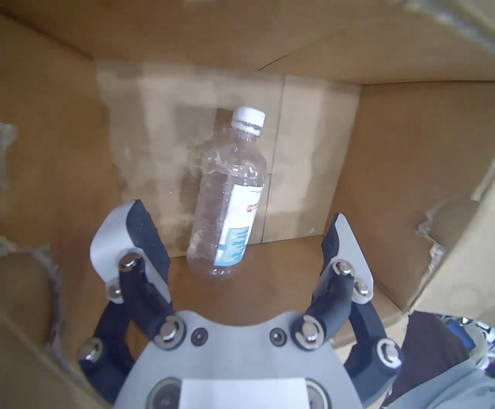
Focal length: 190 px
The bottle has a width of 59 millimeters.
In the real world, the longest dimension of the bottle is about 167 millimeters.
